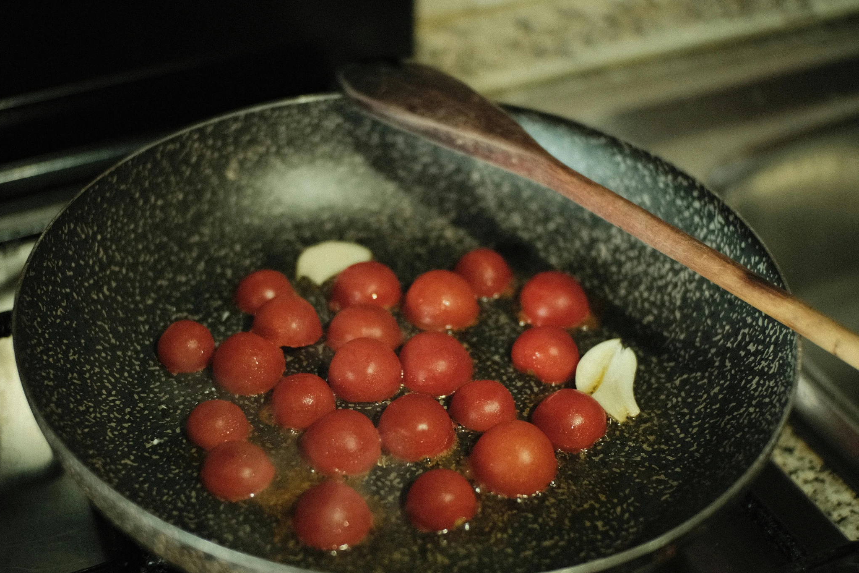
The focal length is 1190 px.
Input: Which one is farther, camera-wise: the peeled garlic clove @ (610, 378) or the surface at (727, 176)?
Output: surface at (727, 176)
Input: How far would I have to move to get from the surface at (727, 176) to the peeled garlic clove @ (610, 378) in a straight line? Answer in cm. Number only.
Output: 16.6
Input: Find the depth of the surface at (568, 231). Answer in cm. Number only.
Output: 47.2
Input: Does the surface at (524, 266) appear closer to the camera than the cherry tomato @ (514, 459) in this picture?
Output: no
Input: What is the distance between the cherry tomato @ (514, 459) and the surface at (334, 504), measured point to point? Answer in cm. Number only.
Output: 6.0
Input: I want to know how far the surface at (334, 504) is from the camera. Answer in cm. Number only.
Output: 35.9
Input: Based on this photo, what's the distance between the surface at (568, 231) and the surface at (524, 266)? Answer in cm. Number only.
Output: 2.2
